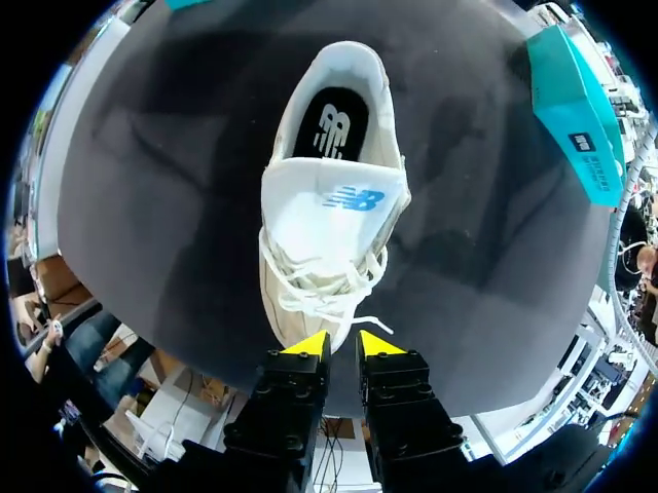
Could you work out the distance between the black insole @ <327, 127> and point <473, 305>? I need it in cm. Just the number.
30
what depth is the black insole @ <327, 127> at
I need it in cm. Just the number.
17
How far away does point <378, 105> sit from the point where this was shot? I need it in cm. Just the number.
13
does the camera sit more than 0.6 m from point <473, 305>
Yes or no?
No.
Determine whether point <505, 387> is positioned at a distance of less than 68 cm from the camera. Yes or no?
Yes.
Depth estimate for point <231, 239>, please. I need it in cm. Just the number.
23
